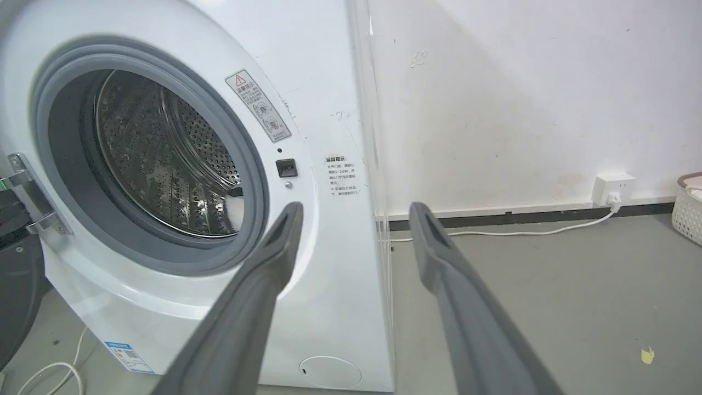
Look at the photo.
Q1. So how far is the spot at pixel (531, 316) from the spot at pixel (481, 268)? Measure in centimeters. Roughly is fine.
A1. 17 cm.

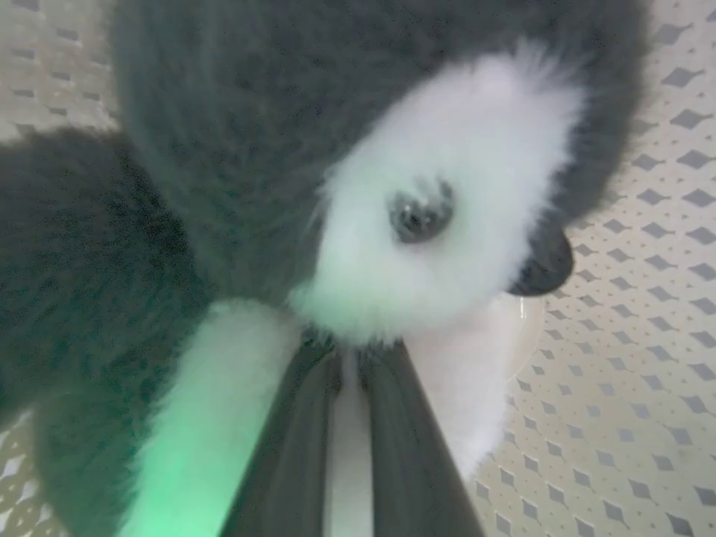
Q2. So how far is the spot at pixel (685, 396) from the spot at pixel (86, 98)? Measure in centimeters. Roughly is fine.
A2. 24 cm.

